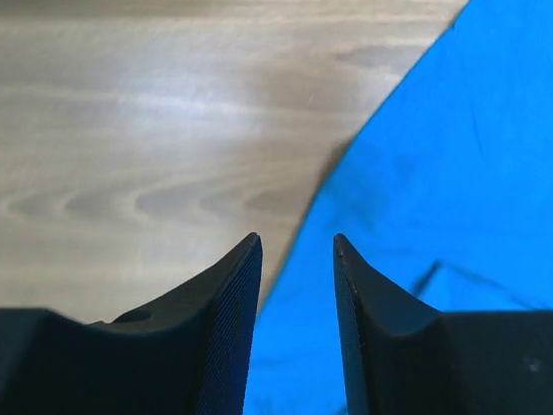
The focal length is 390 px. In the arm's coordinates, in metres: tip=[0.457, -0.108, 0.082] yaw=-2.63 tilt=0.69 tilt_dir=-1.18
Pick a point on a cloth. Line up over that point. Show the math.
Cloth: pixel (486, 175)
Going straight down, the gripper lands at: (288, 205)
Gap right in the picture ≈ 0.109 m
Gap up in the picture ≈ 0.014 m
Picture right, in the arm's axes = (cos(yaw), sin(yaw)) = (cos(-2.63), sin(-2.63)) = (-0.872, -0.490)
Picture up, in the arm's axes = (-sin(yaw), cos(yaw)) = (0.490, -0.872)
Move = gap right · picture right + gap up · picture up = 0.109 · (-0.872, -0.490) + 0.014 · (0.490, -0.872) = (-0.088, -0.066) m
Goal = tip + move = (0.457, -0.108) + (-0.088, -0.066) = (0.369, -0.174) m
Distance to move = √((-0.088)² + (-0.066)²) = 0.110 m
Lined up before moving (within 0.02 m)? 0.110 ≥ 0.02, so no
